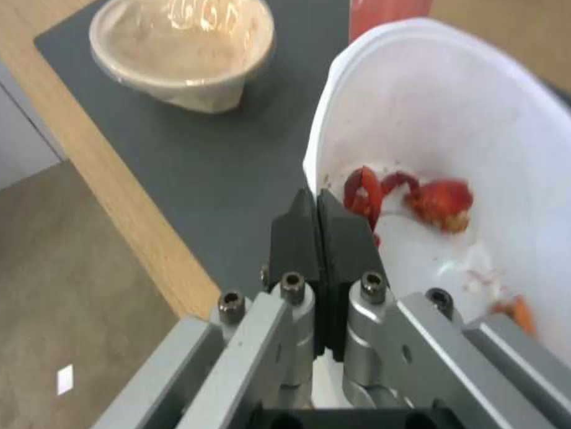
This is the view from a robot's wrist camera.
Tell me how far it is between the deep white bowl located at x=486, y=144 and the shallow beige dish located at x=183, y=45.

Roughly 34.5 cm.

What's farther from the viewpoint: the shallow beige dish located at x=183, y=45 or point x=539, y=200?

The shallow beige dish located at x=183, y=45.

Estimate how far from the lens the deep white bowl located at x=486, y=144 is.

Roughly 20.6 cm.

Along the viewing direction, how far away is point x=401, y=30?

Roughly 17.6 cm.

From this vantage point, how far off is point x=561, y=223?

Roughly 18.5 cm.

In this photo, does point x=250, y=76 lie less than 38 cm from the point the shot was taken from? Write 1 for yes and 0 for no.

1

